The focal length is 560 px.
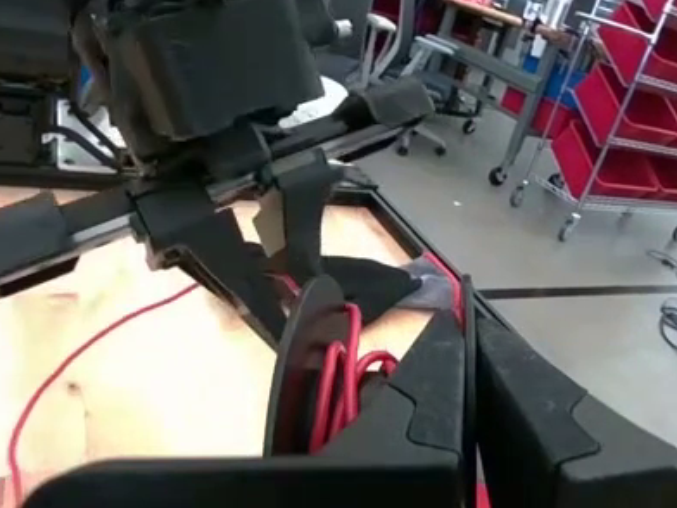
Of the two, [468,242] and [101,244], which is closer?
[101,244]

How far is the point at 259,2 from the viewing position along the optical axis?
170 millimetres

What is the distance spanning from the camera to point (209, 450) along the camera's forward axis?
335 mm

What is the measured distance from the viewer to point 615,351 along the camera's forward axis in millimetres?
2038

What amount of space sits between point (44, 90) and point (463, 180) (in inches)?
119.12

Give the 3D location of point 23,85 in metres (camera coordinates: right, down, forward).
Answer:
(-0.266, -0.144, 0.513)

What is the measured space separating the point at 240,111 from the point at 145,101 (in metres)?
0.033

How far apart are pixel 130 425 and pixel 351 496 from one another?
13.24 inches

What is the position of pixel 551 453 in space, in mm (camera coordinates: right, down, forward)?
(23, 22, 59)

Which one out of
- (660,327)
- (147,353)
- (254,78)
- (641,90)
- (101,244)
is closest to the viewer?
(254,78)

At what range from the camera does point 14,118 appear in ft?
1.714

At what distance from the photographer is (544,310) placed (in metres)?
2.196

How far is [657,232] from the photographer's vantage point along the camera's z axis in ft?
11.166

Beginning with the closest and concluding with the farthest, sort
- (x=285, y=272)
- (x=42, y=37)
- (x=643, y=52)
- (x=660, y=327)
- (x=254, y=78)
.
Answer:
(x=254, y=78), (x=285, y=272), (x=42, y=37), (x=660, y=327), (x=643, y=52)

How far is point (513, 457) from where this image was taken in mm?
72

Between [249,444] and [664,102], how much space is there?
128.30 inches

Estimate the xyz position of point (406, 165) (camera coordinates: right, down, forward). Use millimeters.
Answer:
(417, -533, 3318)

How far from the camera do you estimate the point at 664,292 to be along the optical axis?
2604 millimetres

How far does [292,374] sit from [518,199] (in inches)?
128.73

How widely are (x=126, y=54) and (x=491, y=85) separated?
379.6 centimetres

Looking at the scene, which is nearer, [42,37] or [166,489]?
[166,489]

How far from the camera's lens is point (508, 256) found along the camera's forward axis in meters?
2.553

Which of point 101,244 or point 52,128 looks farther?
point 52,128
